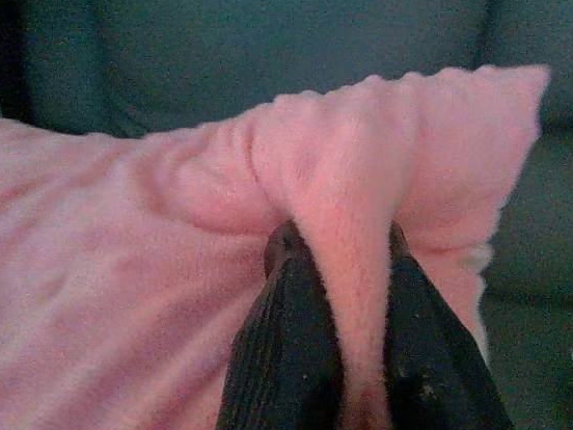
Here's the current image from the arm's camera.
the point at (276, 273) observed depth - 7.1 centimetres
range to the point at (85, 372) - 8.7 centimetres
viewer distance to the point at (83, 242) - 11.4 centimetres
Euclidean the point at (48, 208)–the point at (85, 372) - 6.5 centimetres
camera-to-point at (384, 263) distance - 7.0 centimetres
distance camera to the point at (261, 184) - 10.8 centimetres
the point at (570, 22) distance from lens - 42.7 centimetres
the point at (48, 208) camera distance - 13.2 centimetres
